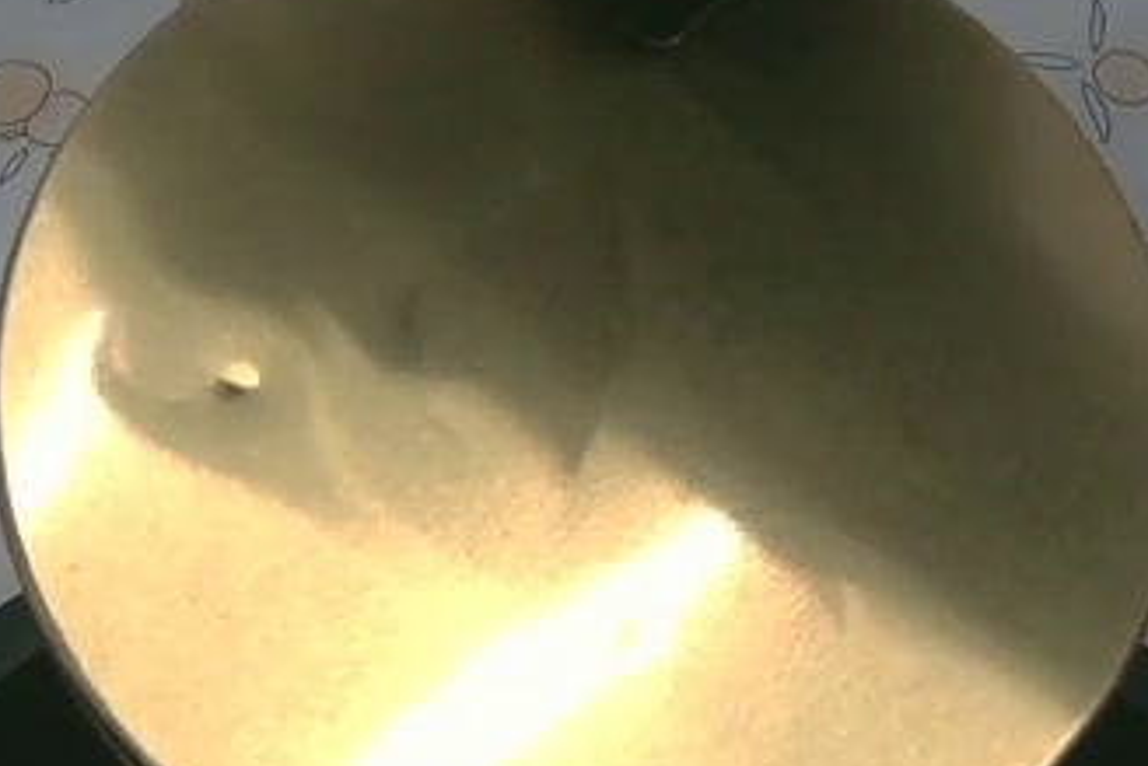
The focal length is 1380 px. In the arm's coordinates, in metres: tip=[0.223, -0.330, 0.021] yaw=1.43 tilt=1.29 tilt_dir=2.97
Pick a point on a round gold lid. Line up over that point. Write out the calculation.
Round gold lid: at (589, 473)
Spot straight below the gripper: (555, 574)
Gap right in the picture ≈ -0.003 m
Gap up in the picture ≈ -0.013 m (measured parallel to the ground, though from here the point appears above the landing spot)
Picture right, in the arm's axes = (cos(yaw), sin(yaw)) = (cos(1.43), sin(1.43)) = (0.140, 0.990)
Picture up, in the arm's axes = (-sin(yaw), cos(yaw)) = (-0.990, 0.140)
Move = gap right * picture right + gap up * picture up = -0.003 * (0.140, 0.990) + (-0.013) * (-0.990, 0.140) = (0.012, -0.005) m
New position = tip + move = (0.223, -0.330) + (0.012, -0.005) = (0.235, -0.335) m
Length of the move = sqrt(0.012^2 + (-0.005)^2) = 0.013 m
Lined up before moving (within 0.02 m)? 0.013 < 0.02, so yes
